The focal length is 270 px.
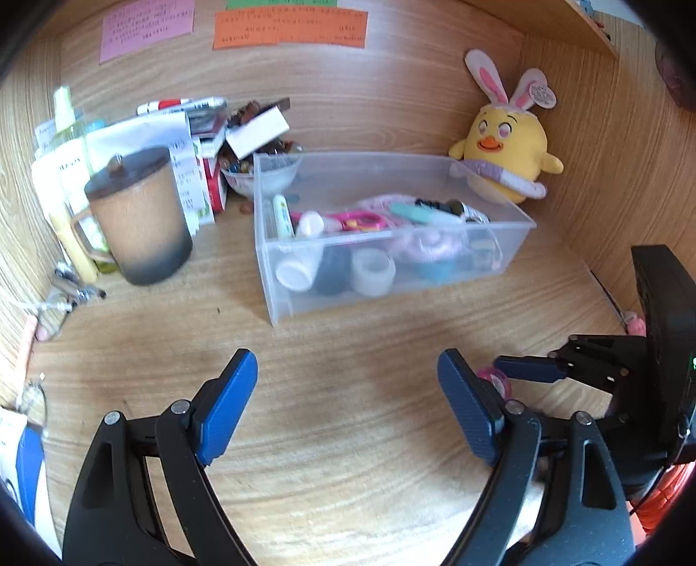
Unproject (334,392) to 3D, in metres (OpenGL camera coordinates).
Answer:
(-0.009, -0.074, -0.169)

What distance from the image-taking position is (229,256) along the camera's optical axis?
9.92 inches

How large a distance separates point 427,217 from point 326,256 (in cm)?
11.2

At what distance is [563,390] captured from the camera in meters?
0.169

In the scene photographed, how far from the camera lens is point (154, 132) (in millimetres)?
170

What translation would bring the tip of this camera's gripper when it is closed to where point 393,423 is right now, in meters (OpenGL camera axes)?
(0.029, -0.057, -0.025)

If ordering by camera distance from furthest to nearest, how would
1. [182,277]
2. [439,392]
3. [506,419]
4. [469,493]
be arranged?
[182,277] → [439,392] → [469,493] → [506,419]

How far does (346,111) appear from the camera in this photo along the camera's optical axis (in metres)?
0.345

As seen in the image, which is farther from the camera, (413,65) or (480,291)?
(413,65)

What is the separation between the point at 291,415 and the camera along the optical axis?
0.154 metres

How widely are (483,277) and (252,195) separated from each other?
0.287m

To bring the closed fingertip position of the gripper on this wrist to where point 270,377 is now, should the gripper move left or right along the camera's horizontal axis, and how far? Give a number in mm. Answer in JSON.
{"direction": "left", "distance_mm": 54}

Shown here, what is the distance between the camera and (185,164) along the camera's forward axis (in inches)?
8.90

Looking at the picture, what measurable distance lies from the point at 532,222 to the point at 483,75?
1.001 feet

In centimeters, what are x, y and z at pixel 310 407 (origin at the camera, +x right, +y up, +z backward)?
(-2.5, -8.2, -16.0)

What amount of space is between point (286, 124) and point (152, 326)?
10.25 inches

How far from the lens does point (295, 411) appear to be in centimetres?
15.6

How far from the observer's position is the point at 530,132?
11.45 inches

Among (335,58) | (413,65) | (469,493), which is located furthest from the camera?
(413,65)

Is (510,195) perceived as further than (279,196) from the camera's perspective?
Yes

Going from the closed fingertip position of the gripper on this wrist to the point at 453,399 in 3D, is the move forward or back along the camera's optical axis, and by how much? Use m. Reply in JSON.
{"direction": "back", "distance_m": 0.041}

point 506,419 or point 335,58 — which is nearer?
point 506,419

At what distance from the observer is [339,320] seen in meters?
0.212

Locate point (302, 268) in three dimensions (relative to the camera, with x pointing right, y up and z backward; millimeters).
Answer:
(-29, 8, -170)

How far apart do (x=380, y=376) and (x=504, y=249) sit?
0.175 m

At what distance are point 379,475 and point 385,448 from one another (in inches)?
0.75

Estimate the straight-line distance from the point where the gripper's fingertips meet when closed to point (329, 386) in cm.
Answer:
5.6
